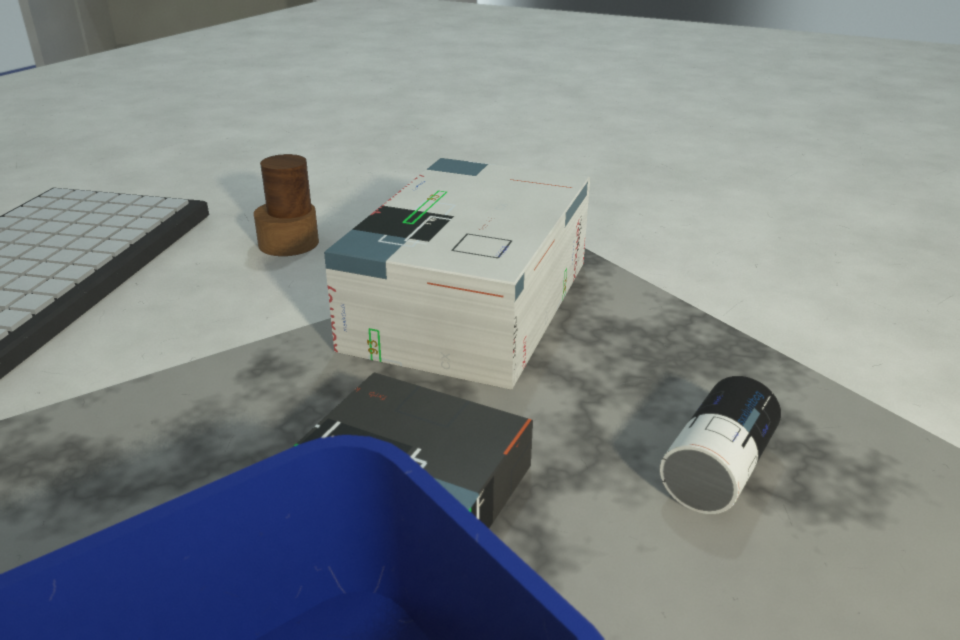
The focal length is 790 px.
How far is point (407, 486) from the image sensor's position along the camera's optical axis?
24.8cm

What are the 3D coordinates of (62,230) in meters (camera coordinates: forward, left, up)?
(0.541, 0.285, 0.061)

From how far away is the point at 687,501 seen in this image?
13.09 inches

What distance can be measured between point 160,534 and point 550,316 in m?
0.275

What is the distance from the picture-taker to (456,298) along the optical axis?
391 mm

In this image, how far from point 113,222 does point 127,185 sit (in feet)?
0.403

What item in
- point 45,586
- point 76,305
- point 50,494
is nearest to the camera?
point 45,586

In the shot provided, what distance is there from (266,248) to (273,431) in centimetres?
20.1

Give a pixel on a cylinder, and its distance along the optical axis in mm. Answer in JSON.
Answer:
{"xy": [286, 186], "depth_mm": 526}

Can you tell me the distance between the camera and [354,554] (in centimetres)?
28.3

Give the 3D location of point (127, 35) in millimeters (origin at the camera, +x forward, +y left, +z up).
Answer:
(2038, 905, 730)

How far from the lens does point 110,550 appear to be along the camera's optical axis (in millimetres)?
223

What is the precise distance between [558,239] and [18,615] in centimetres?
31.3

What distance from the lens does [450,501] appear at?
0.774 ft

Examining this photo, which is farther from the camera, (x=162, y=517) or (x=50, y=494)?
(x=50, y=494)

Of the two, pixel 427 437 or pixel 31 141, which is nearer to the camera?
pixel 427 437

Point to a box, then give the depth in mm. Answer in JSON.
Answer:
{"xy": [459, 270], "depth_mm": 387}

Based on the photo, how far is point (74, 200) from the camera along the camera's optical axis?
0.584m

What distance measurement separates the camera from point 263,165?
526 mm
